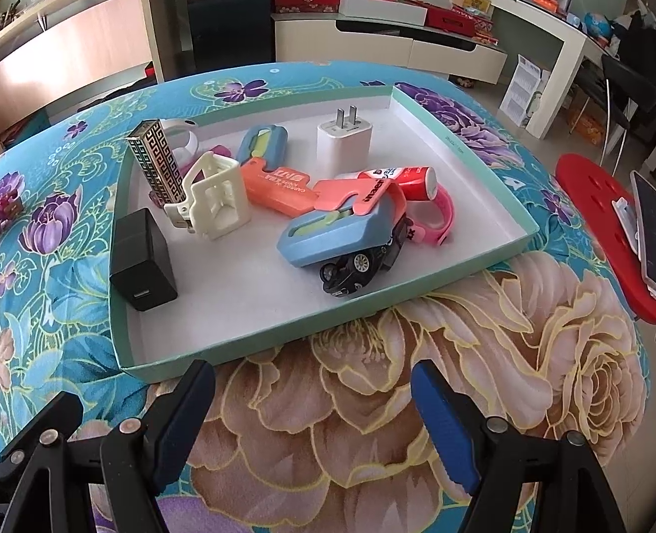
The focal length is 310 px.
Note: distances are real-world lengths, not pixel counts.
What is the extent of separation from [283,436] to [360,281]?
0.092 m

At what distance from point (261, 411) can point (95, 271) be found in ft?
0.541

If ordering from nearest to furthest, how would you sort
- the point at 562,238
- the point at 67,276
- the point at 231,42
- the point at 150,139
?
1. the point at 150,139
2. the point at 67,276
3. the point at 562,238
4. the point at 231,42

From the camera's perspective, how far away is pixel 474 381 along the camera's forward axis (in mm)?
157

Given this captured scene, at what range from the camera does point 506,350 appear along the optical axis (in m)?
0.169

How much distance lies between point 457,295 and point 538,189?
7.68 inches

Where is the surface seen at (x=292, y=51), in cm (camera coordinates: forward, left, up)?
(108.2, 13.9, 94.3)

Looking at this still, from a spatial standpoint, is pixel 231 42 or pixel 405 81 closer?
pixel 405 81

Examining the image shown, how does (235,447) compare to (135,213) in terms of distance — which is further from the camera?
(135,213)

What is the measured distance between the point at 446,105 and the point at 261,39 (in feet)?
3.442

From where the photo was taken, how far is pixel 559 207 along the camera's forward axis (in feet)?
0.847

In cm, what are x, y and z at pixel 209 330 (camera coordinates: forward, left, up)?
(16.8, 7.0, -3.8)

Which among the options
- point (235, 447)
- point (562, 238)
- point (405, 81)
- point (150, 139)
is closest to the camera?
point (235, 447)

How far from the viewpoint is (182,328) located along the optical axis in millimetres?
167

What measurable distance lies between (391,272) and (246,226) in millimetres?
105

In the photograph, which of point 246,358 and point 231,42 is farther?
point 231,42

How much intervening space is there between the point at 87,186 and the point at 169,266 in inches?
7.09

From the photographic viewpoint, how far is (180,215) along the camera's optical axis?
0.585 ft

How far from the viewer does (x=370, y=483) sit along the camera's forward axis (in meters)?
0.126

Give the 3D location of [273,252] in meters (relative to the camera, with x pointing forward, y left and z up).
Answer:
(0.199, 0.036, 0.009)

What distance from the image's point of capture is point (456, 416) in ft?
0.244

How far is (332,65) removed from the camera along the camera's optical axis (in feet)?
1.256

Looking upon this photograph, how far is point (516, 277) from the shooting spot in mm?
200
